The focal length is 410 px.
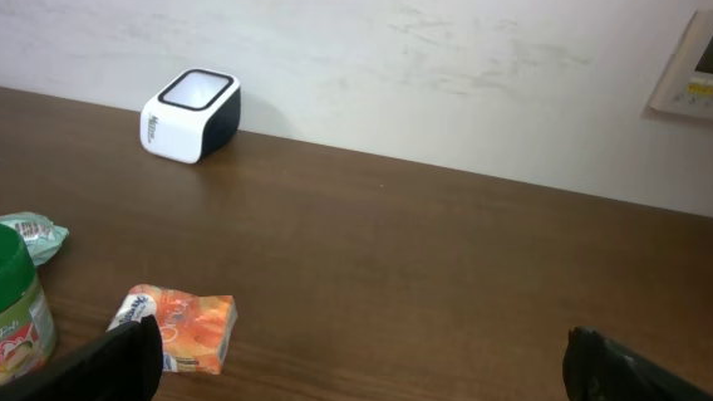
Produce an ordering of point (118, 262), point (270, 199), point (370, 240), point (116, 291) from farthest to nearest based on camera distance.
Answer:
point (270, 199), point (370, 240), point (118, 262), point (116, 291)

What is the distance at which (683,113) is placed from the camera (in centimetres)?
54.9

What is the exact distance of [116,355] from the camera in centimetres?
8.2

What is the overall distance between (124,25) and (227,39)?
15.5cm

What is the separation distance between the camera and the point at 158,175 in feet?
1.585

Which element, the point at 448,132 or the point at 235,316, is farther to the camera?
the point at 448,132

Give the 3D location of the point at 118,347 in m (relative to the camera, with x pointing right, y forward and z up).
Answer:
(-0.049, 0.083, -0.030)

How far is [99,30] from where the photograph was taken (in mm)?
591

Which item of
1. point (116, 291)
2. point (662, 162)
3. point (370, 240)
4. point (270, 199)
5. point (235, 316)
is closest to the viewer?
point (235, 316)

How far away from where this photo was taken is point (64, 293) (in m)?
0.311

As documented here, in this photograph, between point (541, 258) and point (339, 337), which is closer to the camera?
point (339, 337)

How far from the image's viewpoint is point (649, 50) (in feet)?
1.703

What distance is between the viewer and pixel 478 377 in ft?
0.983

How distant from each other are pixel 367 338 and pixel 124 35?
22.21 inches

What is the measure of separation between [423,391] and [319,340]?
0.274 feet

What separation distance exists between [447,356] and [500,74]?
0.400 m

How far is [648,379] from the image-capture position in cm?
6.9

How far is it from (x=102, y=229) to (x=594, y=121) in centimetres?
62.1

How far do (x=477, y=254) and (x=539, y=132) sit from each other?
25.5 cm

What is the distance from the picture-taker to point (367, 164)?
1.954 feet

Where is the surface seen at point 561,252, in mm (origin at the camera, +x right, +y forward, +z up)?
(235, 467, -59)

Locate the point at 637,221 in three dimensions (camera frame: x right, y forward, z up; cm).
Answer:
(38.8, 56.2, -2.9)
